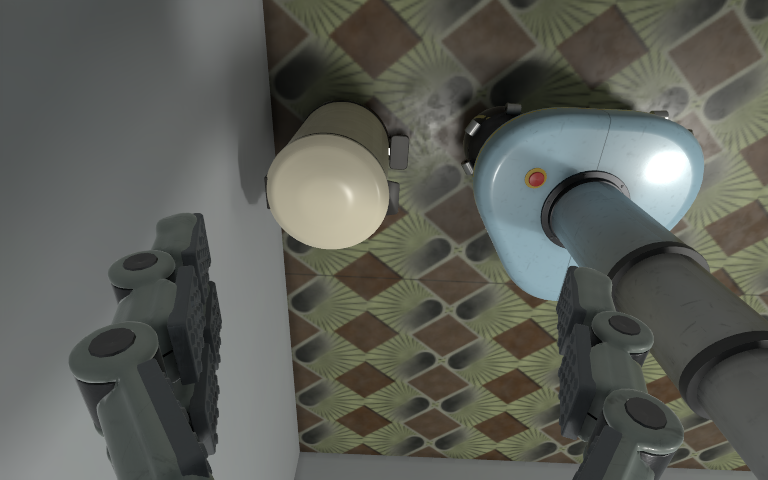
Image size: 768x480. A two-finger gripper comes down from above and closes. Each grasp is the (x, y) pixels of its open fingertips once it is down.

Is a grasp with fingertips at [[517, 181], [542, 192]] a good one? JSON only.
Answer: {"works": false, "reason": "slips"}

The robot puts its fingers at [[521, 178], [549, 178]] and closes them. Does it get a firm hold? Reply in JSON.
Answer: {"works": true}

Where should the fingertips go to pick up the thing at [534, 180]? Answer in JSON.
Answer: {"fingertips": [[524, 186], [546, 170]]}

